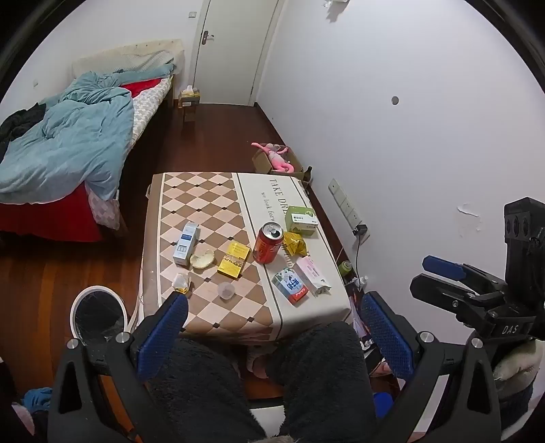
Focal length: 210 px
Q: Along the viewing direction, how far away is the low checkered table near (204, 191)? Measure in cm.
A: 69.2
Q: Estimate the true distance between the cardboard box near (272, 163) and the yellow box near (234, 260). Measure in cm.
A: 100.4
Q: How wide does the hand have to open to take the milk carton near (290, 285)? Measure in cm.
A: 6.2
Q: For a two-finger grasp, how wide is the red can near (268, 242)? Measure in cm.
A: 6.4
Q: Length of the milk carton near (290, 285) (longest side)? Measure in cm.
A: 8.9
Q: Order the blue-white box near (185, 243) and the green box near (301, 220) by distance to the camera: which is closest?
A: blue-white box
